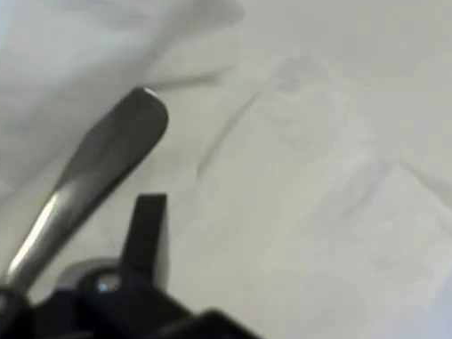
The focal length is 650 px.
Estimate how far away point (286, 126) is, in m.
0.221
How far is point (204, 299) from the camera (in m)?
0.204
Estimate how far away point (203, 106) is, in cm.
20.7
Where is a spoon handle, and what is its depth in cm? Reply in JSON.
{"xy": [91, 176], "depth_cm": 18.7}
